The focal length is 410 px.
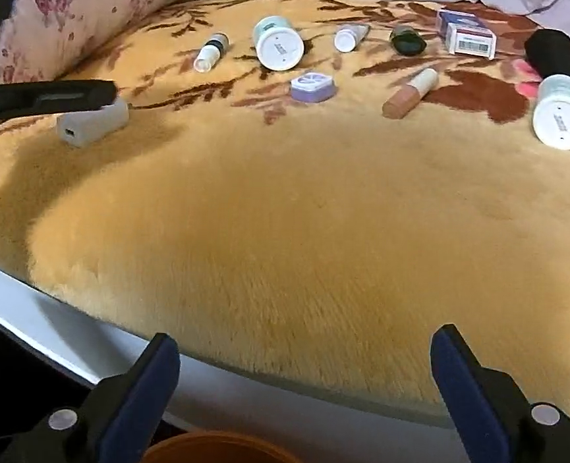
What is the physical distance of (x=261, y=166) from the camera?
225 millimetres

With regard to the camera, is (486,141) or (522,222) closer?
(522,222)

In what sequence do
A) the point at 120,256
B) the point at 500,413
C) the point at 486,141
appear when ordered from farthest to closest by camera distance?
the point at 486,141 → the point at 120,256 → the point at 500,413

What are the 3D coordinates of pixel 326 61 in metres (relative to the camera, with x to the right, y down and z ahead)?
(0.041, -0.175, 0.391)

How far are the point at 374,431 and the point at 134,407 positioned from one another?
25.6cm

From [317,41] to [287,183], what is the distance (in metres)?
0.303

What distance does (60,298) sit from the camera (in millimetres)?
239

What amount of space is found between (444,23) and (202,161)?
0.350 meters

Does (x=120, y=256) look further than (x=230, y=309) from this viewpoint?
Yes

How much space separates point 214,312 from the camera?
7.25 inches

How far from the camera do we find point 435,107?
31.8 cm

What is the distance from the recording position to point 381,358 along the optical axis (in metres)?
0.154

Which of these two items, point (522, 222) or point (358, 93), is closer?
point (522, 222)

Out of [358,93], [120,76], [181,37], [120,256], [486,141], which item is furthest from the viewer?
[181,37]

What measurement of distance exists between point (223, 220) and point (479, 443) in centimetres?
15.3

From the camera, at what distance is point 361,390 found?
164mm

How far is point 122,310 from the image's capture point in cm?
21.3

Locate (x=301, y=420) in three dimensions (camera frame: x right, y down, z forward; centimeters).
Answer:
(1.3, 16.4, 32.6)

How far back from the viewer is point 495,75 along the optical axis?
34.8cm

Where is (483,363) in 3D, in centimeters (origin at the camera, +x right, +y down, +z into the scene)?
(7.5, 5.1, 13.6)

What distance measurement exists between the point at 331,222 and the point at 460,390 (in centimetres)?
10.8

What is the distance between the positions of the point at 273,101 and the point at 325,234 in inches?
7.89

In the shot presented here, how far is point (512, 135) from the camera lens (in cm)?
27.4
